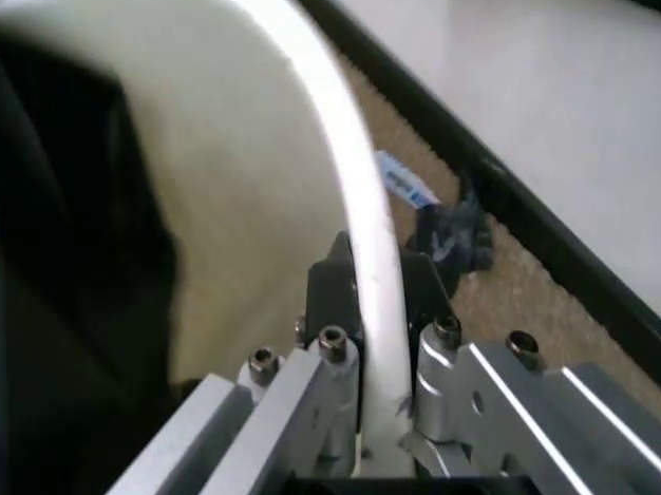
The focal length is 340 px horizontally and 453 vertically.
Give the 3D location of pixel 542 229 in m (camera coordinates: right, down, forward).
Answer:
(0.202, -0.013, 0.330)

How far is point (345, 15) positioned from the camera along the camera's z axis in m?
0.39

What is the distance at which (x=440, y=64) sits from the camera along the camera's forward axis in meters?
0.32

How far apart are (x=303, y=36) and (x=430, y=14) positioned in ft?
0.73

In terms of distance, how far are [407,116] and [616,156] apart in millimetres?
210

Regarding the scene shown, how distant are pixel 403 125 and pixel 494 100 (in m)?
0.13

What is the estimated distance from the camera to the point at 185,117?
162 millimetres

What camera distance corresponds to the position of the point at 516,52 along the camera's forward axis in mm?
251

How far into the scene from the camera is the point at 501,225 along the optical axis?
368 millimetres

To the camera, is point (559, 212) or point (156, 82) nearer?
point (156, 82)

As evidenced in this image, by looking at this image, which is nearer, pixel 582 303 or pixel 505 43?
pixel 505 43

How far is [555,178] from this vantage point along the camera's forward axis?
0.29 meters

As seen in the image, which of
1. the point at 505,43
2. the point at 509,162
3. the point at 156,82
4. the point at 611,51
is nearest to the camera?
the point at 156,82

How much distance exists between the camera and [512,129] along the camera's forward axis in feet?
0.96

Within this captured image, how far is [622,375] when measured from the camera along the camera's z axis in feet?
1.05

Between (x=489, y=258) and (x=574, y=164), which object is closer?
(x=574, y=164)

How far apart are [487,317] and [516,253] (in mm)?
60

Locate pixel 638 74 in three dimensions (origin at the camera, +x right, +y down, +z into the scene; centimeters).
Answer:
(17.7, -7.5, 19.9)

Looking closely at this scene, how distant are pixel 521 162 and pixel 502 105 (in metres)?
0.05

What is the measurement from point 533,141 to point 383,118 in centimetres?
17.7

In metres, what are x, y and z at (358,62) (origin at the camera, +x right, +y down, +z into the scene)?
(0.033, -0.171, 0.422)

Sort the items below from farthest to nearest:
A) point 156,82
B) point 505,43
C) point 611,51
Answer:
point 505,43 > point 611,51 > point 156,82

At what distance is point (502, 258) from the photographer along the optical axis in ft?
1.19
